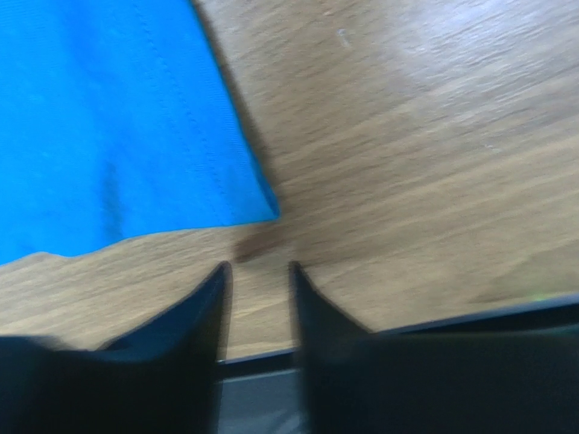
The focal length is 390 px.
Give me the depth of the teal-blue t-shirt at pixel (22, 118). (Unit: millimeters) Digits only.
124
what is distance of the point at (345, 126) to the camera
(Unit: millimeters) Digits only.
118
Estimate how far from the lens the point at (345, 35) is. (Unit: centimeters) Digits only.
10.2
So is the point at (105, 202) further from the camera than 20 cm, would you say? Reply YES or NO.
NO
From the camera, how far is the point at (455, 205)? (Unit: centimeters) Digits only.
13.2
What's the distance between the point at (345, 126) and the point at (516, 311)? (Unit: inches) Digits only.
4.3
